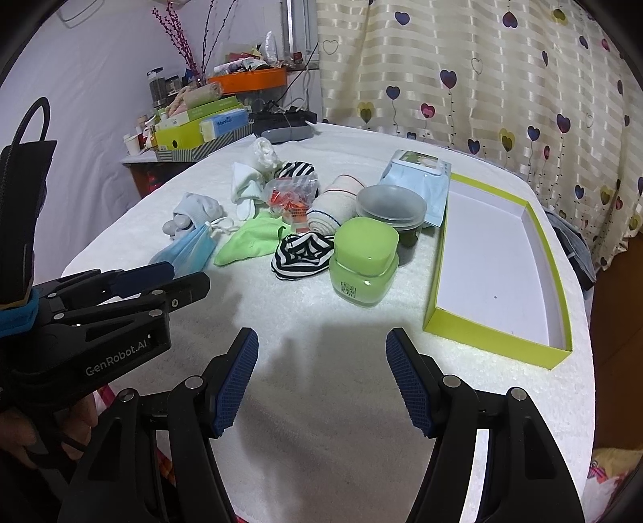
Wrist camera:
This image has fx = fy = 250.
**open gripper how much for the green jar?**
0.051 meters.

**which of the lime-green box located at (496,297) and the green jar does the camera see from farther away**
The lime-green box.

